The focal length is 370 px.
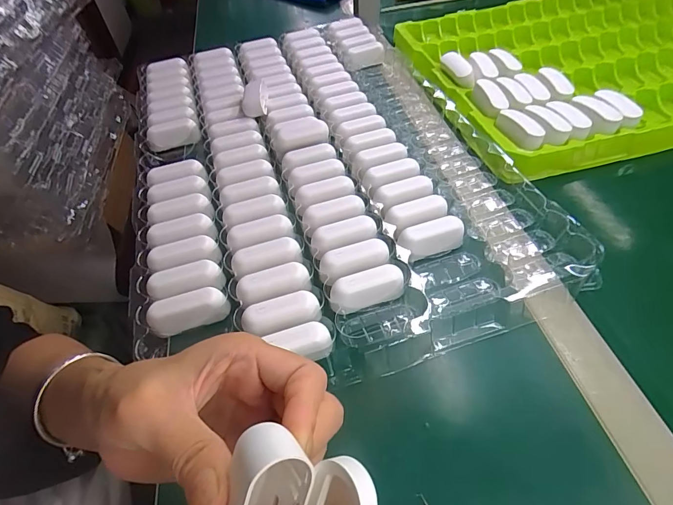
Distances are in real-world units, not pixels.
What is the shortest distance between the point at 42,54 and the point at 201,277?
80.6 centimetres

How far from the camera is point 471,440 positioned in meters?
0.723

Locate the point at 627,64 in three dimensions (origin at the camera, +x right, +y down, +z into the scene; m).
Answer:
(0.389, -0.252, 0.509)

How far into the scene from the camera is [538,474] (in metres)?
0.668

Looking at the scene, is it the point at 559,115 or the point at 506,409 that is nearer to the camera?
the point at 559,115

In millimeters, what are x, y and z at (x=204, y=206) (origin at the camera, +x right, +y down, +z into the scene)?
(-135, -47, 377)

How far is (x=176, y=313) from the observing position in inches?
11.73

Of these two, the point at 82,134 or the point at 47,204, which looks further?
the point at 82,134

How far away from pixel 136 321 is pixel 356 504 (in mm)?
248

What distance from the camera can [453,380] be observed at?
74.5cm

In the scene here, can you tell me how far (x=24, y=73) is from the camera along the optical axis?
0.721m

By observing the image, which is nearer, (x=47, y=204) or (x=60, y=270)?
(x=47, y=204)

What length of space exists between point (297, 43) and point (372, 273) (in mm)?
463

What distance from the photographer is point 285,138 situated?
415mm

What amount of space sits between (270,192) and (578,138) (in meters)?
0.337

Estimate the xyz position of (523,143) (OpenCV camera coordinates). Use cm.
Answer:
(20.4, -11.9, 41.2)

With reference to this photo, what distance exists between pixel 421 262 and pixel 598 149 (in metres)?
0.248

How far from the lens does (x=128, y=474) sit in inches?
7.21

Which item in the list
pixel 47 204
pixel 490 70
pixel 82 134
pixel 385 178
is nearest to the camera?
pixel 385 178

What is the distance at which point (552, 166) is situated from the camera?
0.409 metres

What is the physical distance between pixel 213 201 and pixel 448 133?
0.294 m

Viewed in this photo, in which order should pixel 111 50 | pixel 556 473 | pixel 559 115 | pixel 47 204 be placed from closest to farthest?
pixel 559 115 → pixel 556 473 → pixel 47 204 → pixel 111 50

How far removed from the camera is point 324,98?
491mm
